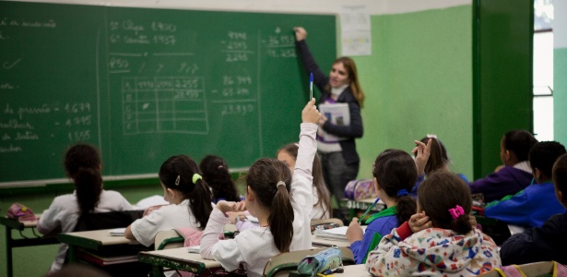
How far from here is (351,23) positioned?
709cm

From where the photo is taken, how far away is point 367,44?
720cm

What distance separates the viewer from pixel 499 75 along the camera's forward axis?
6363 millimetres

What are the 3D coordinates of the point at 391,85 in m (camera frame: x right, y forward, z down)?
(1.05, 7.35, -0.52)

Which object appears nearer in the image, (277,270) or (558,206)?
(277,270)

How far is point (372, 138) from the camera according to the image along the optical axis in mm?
7328

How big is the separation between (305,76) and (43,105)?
2388mm

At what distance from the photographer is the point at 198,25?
6.29 m

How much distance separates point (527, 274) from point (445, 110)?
15.1 ft

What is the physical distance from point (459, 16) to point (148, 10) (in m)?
2.73

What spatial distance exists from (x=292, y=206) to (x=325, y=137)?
11.6ft

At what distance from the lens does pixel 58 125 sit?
18.6 ft

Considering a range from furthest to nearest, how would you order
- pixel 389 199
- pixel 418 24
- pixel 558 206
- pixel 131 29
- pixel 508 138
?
1. pixel 418 24
2. pixel 131 29
3. pixel 508 138
4. pixel 558 206
5. pixel 389 199

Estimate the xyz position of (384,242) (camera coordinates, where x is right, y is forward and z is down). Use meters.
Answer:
(0.35, 2.59, 0.36)

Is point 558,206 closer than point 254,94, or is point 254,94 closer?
point 558,206

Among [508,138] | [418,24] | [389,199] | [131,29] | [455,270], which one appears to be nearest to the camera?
[455,270]

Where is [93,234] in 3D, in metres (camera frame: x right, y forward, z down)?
(-1.06, 4.21, 0.53)

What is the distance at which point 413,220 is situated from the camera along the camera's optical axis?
8.23 feet

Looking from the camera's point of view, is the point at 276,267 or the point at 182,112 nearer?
the point at 276,267

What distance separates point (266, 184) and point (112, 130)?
3.16m

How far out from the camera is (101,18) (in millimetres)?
5816

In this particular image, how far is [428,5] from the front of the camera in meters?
6.96

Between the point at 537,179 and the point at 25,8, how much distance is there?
3.75 m
